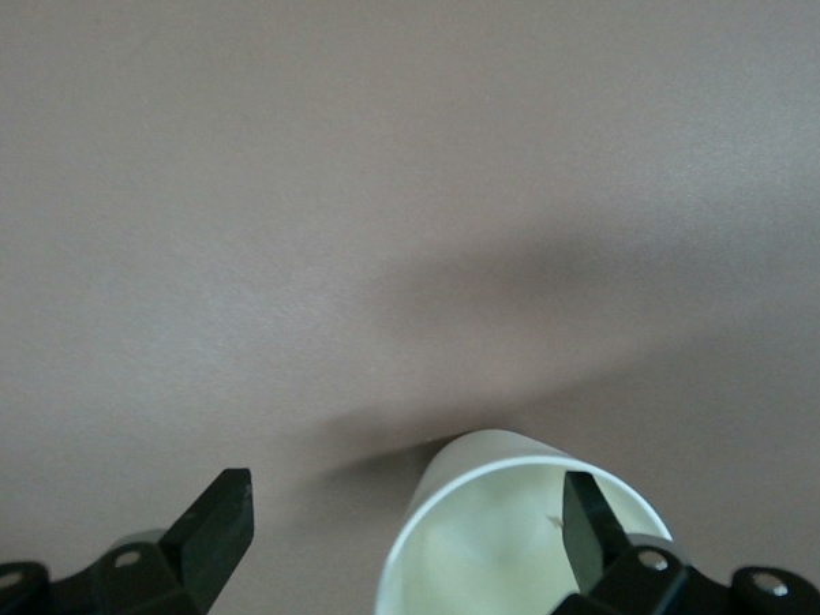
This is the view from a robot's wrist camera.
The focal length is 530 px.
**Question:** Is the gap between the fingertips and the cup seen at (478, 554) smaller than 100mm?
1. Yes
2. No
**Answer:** 1

